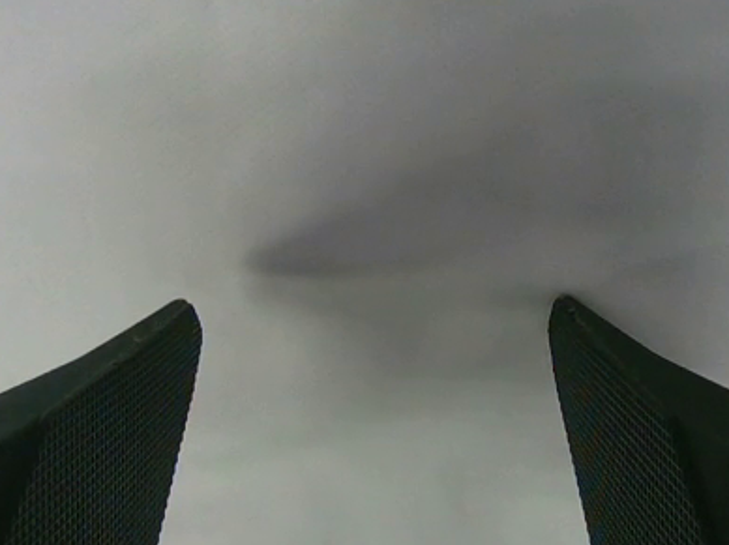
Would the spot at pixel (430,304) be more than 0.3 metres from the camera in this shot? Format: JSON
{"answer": false}
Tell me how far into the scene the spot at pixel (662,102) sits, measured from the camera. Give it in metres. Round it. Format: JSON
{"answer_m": 0.12}
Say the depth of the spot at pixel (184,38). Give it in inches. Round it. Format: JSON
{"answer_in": 6}
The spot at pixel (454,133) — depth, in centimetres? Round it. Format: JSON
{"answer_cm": 14}
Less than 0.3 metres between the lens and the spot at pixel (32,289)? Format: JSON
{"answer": true}
